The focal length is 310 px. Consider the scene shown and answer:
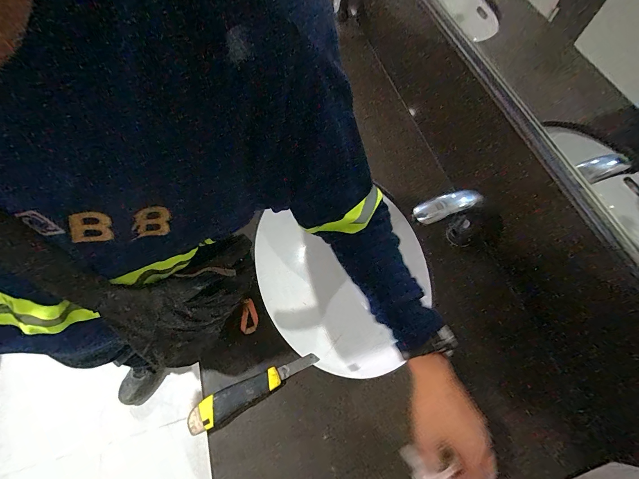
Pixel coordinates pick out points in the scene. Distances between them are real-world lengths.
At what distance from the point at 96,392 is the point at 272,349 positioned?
109.9cm

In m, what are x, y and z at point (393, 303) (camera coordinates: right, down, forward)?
(0.099, 0.087, 0.414)

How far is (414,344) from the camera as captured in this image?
0.390 meters

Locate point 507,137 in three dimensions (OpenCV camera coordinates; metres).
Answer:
(0.313, -0.169, 0.518)

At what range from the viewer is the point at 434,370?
369 mm

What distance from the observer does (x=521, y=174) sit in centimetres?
50.8

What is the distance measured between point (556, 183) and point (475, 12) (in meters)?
0.937

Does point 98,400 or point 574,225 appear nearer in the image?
point 574,225

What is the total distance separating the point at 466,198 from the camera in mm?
488

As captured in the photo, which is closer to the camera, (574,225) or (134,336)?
(134,336)

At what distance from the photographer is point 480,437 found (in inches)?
13.89

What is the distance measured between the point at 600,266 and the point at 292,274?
55.8cm

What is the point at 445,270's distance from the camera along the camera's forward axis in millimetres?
668

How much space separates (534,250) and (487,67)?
32.6 centimetres

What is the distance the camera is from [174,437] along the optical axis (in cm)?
114.7

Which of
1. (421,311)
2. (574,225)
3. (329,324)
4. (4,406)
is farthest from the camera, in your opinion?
(4,406)

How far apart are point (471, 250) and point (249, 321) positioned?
0.448m

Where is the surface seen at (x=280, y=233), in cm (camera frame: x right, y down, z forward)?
(-9.8, -1.4, 76.9)

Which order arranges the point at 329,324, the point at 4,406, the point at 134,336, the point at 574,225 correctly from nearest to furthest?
1. the point at 134,336
2. the point at 574,225
3. the point at 329,324
4. the point at 4,406

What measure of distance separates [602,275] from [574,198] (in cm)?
11.4

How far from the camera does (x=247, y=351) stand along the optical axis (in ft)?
1.690

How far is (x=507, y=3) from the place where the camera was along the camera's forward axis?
974 mm

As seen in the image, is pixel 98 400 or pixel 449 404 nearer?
pixel 449 404
